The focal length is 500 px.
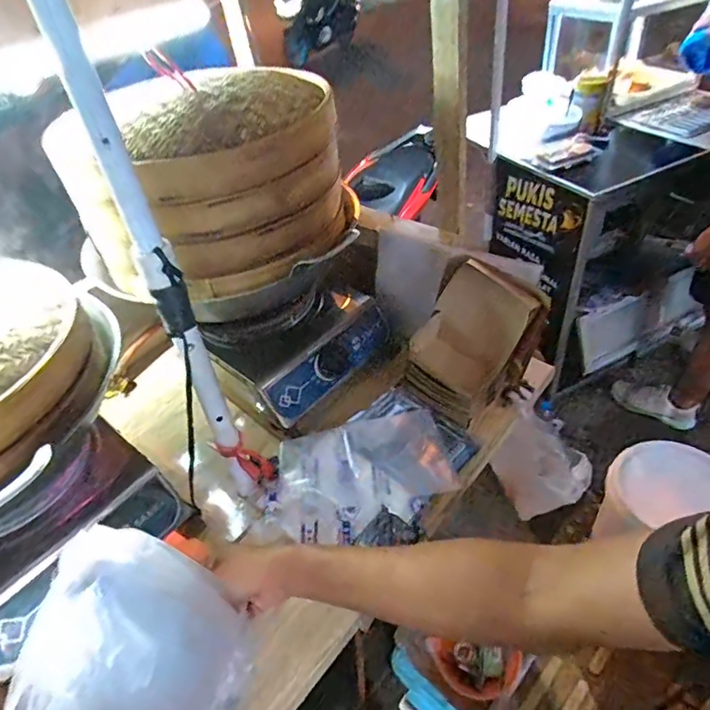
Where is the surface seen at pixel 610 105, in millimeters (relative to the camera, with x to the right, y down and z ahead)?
(811, -793, 1593)

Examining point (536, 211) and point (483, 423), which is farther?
point (536, 211)

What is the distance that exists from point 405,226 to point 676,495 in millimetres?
880

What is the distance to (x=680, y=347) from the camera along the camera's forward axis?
166.5cm

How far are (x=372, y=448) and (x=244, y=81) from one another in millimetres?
563

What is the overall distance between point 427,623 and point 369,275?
61.7cm

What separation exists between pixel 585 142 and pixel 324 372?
115.3 centimetres

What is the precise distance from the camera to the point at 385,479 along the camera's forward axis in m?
0.708

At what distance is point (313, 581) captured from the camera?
0.500 m

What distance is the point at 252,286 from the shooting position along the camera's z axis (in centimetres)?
71.3

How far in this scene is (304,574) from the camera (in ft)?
1.657

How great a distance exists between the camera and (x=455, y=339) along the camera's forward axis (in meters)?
0.827

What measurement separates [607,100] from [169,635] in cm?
183.0

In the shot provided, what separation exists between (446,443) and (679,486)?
0.735m

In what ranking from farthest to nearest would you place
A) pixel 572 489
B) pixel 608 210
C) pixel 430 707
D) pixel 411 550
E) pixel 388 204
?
1. pixel 388 204
2. pixel 608 210
3. pixel 430 707
4. pixel 572 489
5. pixel 411 550

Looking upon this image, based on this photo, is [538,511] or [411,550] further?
[538,511]

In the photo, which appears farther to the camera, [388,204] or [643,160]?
[388,204]

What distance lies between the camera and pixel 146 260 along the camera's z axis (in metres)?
0.504

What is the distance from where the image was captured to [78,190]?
0.687 metres

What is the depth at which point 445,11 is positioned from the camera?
66.3 cm

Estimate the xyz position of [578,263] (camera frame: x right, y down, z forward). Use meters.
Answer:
(0.640, -0.261, 1.440)

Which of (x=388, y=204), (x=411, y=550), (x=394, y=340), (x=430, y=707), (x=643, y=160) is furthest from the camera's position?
(x=388, y=204)

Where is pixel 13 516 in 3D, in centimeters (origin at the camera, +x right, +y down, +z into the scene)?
(-43.7, 20.7, 64.3)
